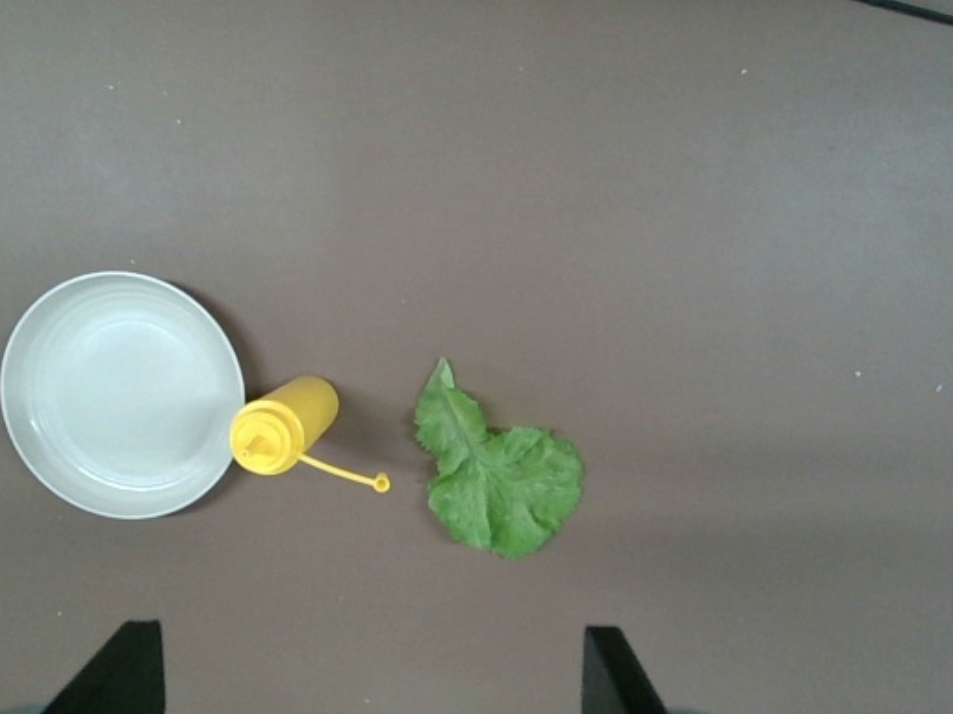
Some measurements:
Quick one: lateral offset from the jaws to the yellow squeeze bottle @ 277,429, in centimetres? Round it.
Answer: 8cm to the left
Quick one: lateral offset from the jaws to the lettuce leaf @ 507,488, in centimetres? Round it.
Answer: 8cm to the right
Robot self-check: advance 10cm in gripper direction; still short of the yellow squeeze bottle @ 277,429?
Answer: yes
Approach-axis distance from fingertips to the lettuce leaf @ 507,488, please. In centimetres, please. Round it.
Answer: approximately 40cm
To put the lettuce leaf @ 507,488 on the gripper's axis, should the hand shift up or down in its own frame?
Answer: down
